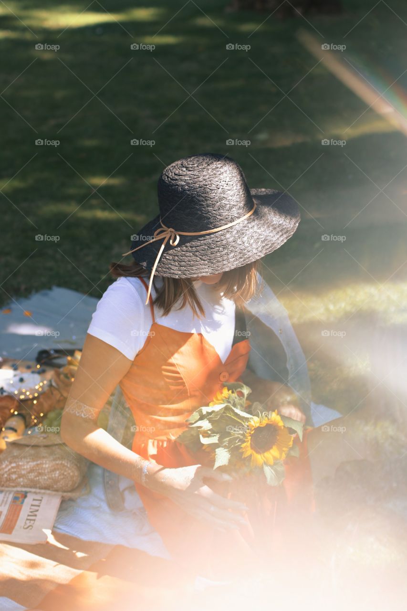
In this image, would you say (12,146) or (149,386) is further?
(12,146)

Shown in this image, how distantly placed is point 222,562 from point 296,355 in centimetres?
104

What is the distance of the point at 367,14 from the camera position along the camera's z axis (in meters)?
10.1

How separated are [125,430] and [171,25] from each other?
904 cm

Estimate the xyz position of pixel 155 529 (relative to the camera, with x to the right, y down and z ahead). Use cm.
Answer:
(-22, 101, 269)

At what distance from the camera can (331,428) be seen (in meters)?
3.30

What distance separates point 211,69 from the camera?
870 centimetres

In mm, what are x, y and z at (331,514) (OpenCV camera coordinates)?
(643, 1045, 2973)

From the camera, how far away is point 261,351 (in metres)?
2.94

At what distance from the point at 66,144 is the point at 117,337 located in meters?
5.46

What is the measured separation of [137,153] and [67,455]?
185 inches

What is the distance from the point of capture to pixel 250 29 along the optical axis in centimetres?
976

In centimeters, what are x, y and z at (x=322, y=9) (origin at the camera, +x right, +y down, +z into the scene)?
(201, -499, 1003)

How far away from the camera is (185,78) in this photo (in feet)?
28.0

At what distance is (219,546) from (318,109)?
6.17m

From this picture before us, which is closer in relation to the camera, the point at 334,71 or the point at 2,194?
the point at 2,194

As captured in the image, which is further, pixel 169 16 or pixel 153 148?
pixel 169 16

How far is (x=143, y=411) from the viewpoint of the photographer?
2.59m

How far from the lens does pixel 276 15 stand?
33.1 feet

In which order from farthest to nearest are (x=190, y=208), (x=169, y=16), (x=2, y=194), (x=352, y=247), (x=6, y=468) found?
(x=169, y=16)
(x=2, y=194)
(x=352, y=247)
(x=6, y=468)
(x=190, y=208)

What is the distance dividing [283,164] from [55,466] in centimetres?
446

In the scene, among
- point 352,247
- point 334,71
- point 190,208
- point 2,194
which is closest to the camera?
point 190,208

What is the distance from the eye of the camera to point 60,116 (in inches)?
305
